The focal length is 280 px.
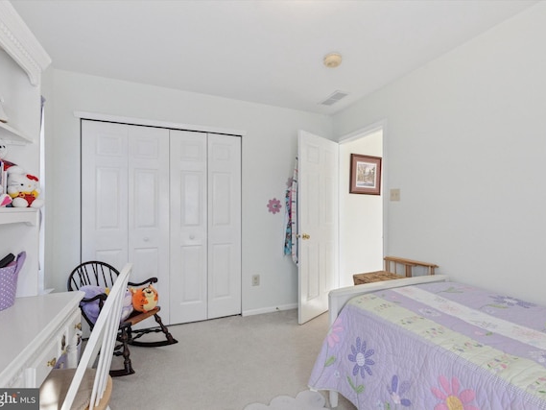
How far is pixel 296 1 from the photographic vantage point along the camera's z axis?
5.32 ft

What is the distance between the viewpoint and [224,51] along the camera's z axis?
217 centimetres

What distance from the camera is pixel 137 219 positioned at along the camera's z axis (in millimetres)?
2733

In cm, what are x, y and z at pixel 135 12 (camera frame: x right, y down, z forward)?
(-84, -118, 176)

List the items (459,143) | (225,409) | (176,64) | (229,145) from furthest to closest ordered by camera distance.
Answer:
1. (229,145)
2. (176,64)
3. (459,143)
4. (225,409)

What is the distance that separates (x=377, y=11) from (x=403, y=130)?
1.07m

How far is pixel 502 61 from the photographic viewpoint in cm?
176

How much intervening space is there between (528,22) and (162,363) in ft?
10.9

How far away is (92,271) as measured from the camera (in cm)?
254

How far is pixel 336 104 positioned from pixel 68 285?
3.10 m

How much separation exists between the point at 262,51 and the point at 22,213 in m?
1.82

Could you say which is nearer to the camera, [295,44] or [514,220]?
[514,220]

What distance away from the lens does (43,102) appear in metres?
2.09

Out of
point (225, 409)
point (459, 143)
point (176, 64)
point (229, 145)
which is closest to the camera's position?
point (225, 409)

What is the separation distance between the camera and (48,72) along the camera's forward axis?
2.36m

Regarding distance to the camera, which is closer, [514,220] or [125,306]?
[514,220]

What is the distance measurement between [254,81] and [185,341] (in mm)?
2447

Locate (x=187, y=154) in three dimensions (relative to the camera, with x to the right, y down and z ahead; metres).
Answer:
(-0.87, -0.52, 2.91)

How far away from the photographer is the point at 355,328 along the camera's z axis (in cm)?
148

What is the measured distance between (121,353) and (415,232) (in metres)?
2.54

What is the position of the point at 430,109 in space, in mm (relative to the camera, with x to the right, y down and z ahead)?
(1267, -763, 2234)

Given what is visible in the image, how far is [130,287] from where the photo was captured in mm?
2473
